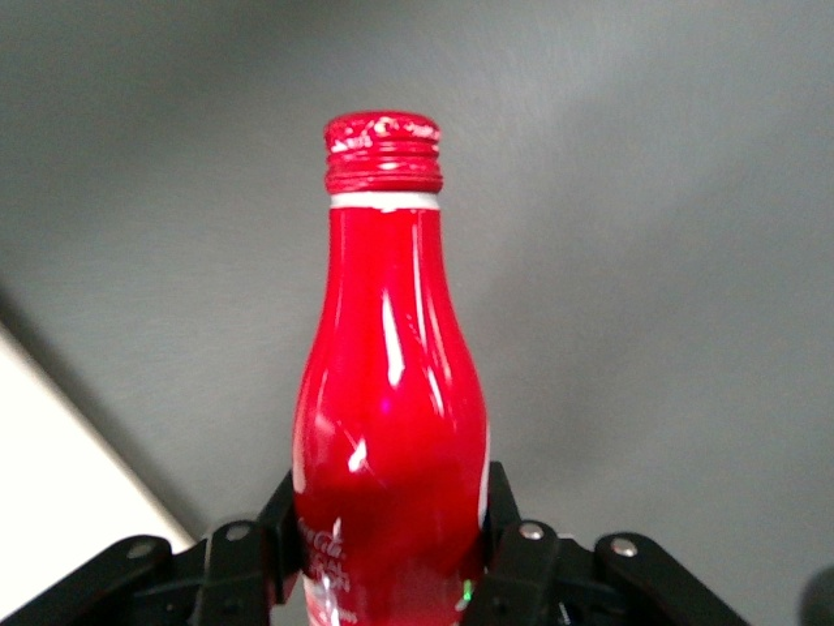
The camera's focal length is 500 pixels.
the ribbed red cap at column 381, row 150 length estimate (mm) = 22
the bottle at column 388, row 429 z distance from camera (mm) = 97
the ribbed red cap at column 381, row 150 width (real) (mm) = 15
